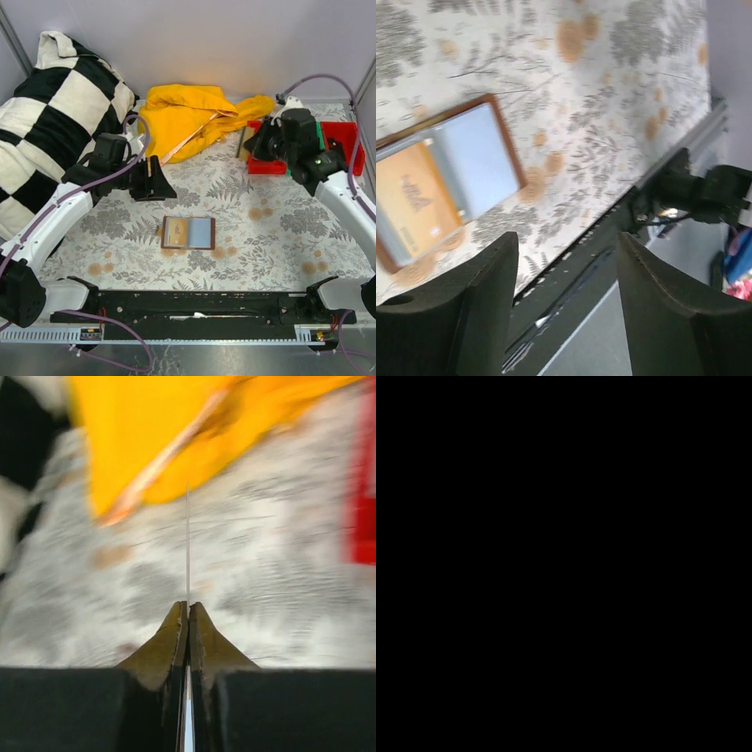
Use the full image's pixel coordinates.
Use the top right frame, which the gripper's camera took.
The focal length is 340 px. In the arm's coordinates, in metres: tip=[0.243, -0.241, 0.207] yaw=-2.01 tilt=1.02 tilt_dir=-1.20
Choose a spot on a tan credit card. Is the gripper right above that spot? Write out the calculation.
Tan credit card: pixel (407, 200)
Where the gripper would land: (402, 184)
Error right in the picture ≈ 0.002 m
Error up in the picture ≈ -0.013 m
Picture right, in the arm's axes = (cos(yaw), sin(yaw)) = (cos(-2.01), sin(-2.01)) = (-0.425, -0.905)
Picture up, in the arm's axes = (-sin(yaw), cos(yaw)) = (0.905, -0.425)
Move = error right × picture right + error up × picture up = 0.002 × (-0.425, -0.905) + (-0.013) × (0.905, -0.425) = (-0.013, 0.004) m
New position = tip + move = (0.243, -0.241) + (-0.013, 0.004) = (0.230, -0.237) m
Length of the move = √((-0.013)² + 0.004²) = 0.014 m
Lined up (within 0.02 m)? 0.014 < 0.02, so yes
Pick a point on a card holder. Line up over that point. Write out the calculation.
Card holder: pixel (424, 184)
Where the gripper would land: (402, 184)
Error right in the picture ≈ 0.017 m
Error up in the picture ≈ -0.002 m
Picture right, in the arm's axes = (cos(yaw), sin(yaw)) = (cos(-2.01), sin(-2.01)) = (-0.425, -0.905)
Picture up, in the arm's axes = (-sin(yaw), cos(yaw)) = (0.905, -0.425)
Move = error right × picture right + error up × picture up = 0.017 × (-0.425, -0.905) + (-0.002) × (0.905, -0.425) = (-0.009, -0.015) m
New position = tip + move = (0.243, -0.241) + (-0.009, -0.015) = (0.234, -0.256) m
Length of the move = √((-0.009)² + (-0.015)²) = 0.017 m
Lined up already (within 0.02 m)? 0.017 < 0.02, so yes
